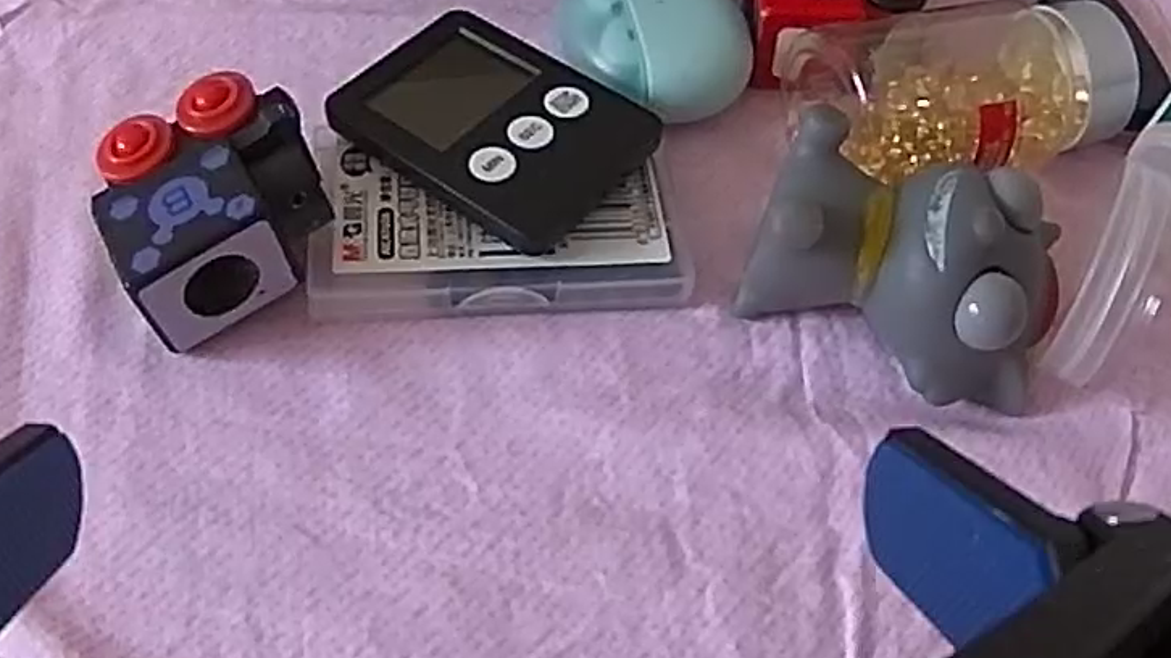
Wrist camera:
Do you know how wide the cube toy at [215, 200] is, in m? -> ~0.049 m.
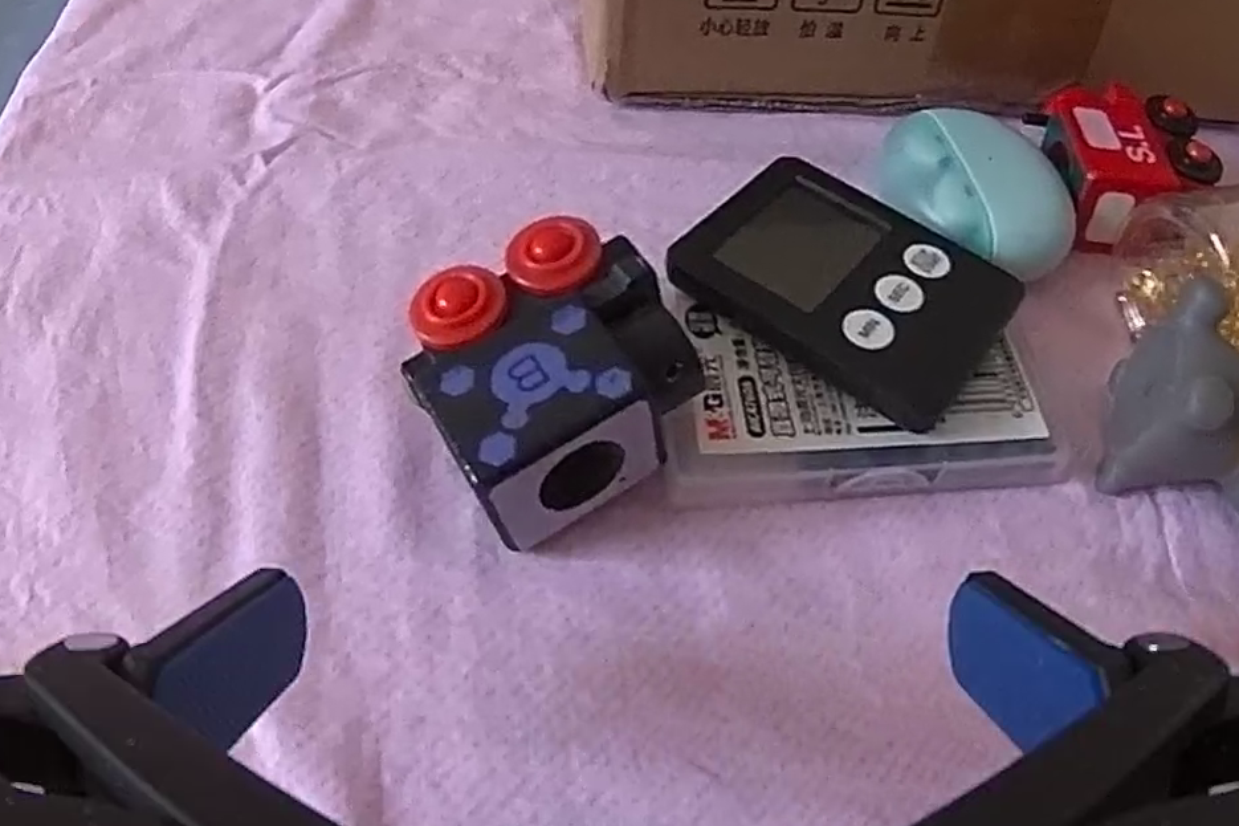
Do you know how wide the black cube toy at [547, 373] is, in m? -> ~0.048 m.
